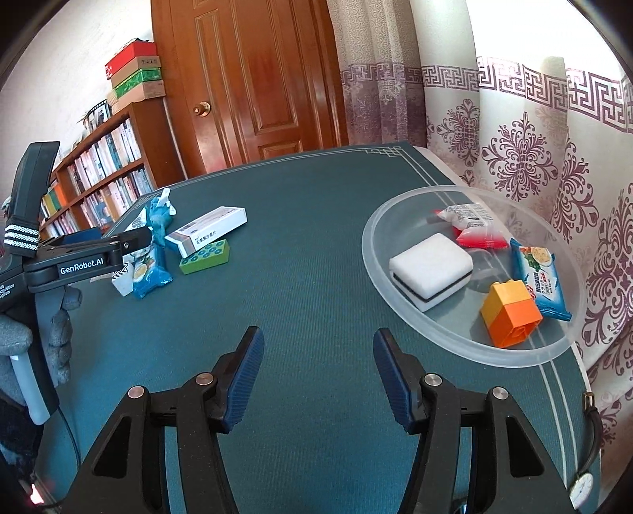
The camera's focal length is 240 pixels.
Operator: From the camera, how far is the surface at [436, 274]?
Robot: About 16.5 cm from the camera.
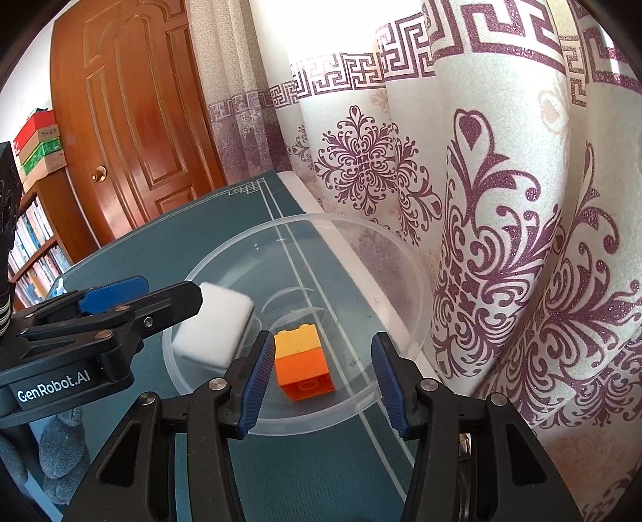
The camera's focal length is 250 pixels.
Operator: From the camera, how far is the surface at [307, 257]?
Robot: About 27.3 cm from the camera.
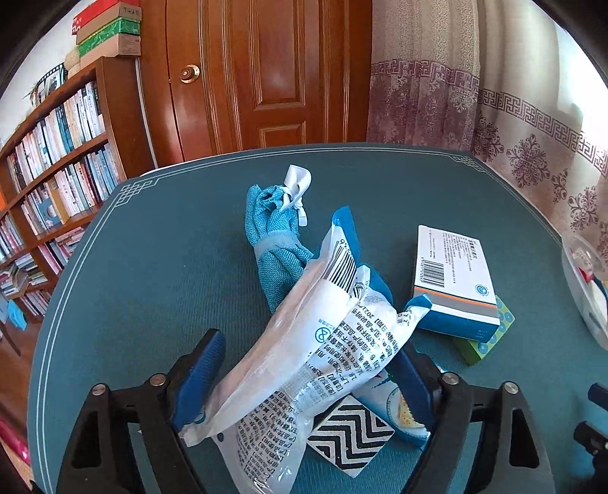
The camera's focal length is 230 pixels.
Operator: From the camera, how far is the surface at [250, 455]?
Robot: About 7.1 cm from the camera.
